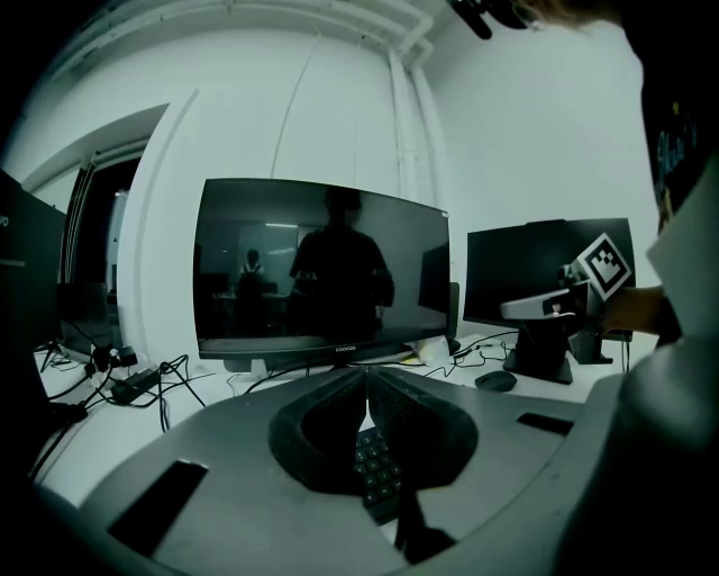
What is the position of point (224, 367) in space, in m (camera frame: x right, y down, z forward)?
(-0.361, 0.212, 0.343)

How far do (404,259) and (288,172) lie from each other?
1.642 ft

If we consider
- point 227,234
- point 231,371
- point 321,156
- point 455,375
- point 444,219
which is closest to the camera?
point 227,234

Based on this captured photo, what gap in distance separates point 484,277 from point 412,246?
0.31 meters

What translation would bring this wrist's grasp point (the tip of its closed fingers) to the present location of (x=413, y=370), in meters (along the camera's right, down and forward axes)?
(0.137, 0.186, 0.329)

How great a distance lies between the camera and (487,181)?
27.21 inches

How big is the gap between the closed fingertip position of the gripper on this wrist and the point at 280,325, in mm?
258

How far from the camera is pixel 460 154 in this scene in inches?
31.28

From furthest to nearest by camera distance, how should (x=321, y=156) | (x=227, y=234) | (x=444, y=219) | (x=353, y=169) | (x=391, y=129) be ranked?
(x=391, y=129)
(x=353, y=169)
(x=321, y=156)
(x=444, y=219)
(x=227, y=234)

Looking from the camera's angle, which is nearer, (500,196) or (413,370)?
(413,370)

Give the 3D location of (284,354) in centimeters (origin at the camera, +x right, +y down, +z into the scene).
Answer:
(-15.6, 13.8, 30.9)

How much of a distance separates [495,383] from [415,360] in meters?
0.24

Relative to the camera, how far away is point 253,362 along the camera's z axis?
0.36m

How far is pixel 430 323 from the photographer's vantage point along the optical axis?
433mm

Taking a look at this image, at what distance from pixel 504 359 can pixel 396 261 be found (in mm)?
498

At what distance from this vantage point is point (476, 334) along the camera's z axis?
71.4cm

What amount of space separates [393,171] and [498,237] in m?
0.51

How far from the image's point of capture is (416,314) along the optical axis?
0.41 meters

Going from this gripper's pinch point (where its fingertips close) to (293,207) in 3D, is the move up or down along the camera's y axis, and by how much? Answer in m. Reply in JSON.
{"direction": "up", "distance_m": 0.209}

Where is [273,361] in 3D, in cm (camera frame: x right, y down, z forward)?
(-22.9, 19.5, 38.6)

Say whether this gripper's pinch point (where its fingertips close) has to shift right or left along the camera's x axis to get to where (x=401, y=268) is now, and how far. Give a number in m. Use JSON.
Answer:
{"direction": "right", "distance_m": 0.085}

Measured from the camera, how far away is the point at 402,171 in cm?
62.3

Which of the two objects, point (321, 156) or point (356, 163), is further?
point (356, 163)

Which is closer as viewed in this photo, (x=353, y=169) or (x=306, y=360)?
(x=306, y=360)

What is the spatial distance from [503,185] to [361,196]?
80.6 cm

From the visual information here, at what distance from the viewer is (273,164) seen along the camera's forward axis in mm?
475

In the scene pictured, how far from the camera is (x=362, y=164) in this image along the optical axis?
0.60 metres
